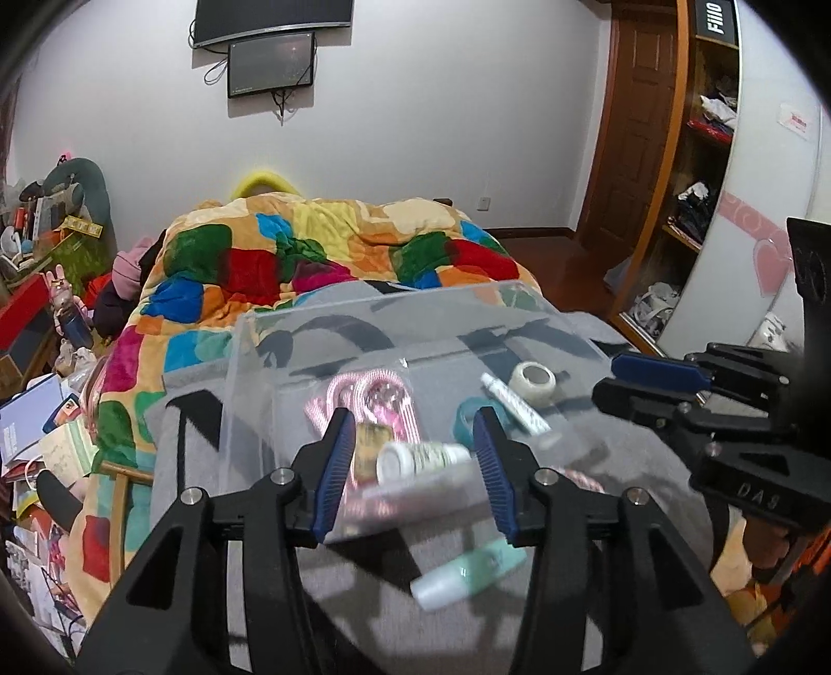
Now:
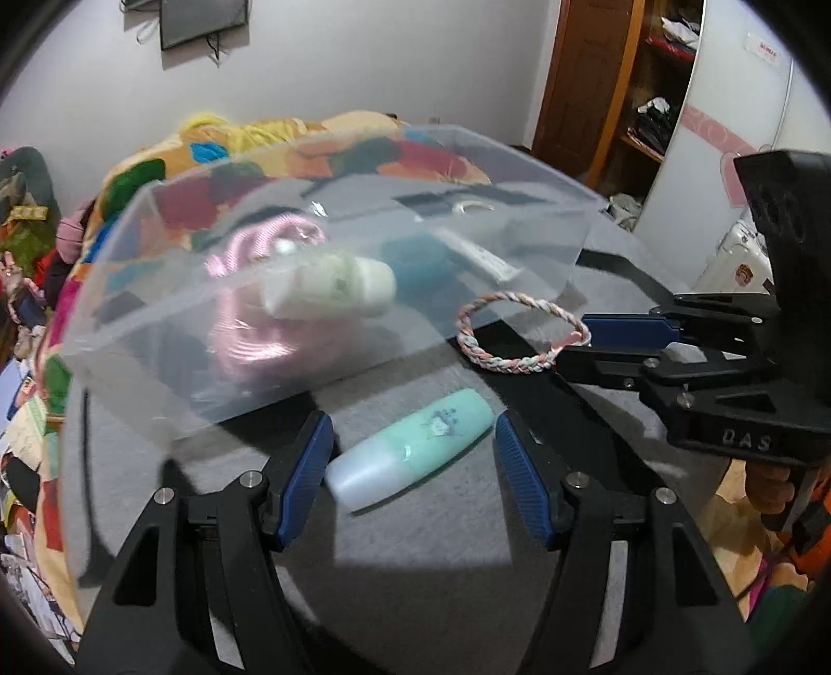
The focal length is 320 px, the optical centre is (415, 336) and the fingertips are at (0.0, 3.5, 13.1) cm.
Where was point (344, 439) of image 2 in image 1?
[422, 564]
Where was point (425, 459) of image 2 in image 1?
[478, 582]
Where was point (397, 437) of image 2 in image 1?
[460, 566]
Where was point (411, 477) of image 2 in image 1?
[467, 591]
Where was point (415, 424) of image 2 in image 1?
[473, 559]
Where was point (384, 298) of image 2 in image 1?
[464, 479]
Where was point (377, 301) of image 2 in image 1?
[461, 485]
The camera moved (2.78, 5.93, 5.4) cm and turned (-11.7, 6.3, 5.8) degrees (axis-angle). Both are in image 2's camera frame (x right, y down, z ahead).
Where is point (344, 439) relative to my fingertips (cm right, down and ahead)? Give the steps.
In image 1: (422, 564)
Lens distortion: too large to triangulate
Depth by eye ≈ 12.8 cm
Right of the camera ≈ -3.0 cm
Down from the camera ≈ 4.4 cm
Offset = (right, down, depth) - fingertips = (-3.0, 4.4, 12.8) - (0.0, 3.5, 13.1) = (-3.0, 0.9, -0.3) cm
Would closing now pinch that exact spot? maybe
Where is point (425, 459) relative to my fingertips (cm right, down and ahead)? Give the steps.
In image 1: (478, 582)
Lens distortion: too large to triangulate
Depth by eye ≈ 11.3 cm
Right of the camera ≈ 0.4 cm
Down from the camera ≈ 4.6 cm
Offset = (right, down, depth) - fingertips = (0.4, 4.6, 11.3) - (0.0, 3.5, 13.1) = (0.4, 1.1, -1.8) cm
Would closing now pinch that exact spot? yes
